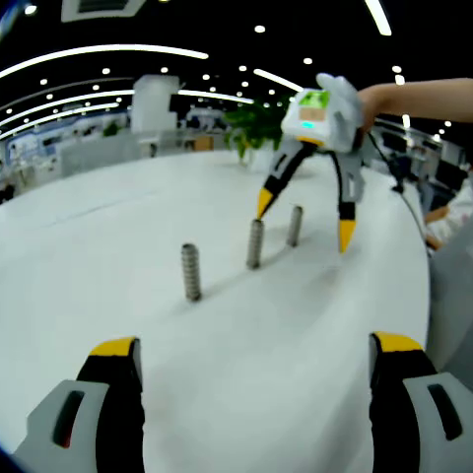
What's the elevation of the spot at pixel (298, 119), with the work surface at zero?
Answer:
Its height is 16.5 cm.
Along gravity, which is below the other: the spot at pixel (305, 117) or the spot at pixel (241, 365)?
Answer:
The spot at pixel (241, 365) is lower.
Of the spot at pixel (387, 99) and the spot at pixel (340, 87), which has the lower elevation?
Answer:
The spot at pixel (340, 87) is lower.
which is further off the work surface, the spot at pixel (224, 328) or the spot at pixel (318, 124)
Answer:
The spot at pixel (318, 124) is higher.
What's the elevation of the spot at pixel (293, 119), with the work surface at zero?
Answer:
It's 16.5 cm up.
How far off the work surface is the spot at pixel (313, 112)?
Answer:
Its height is 17.5 cm.
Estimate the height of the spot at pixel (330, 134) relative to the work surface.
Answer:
It's 15.6 cm up.
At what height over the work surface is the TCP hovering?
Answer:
The drop is 4.1 cm.
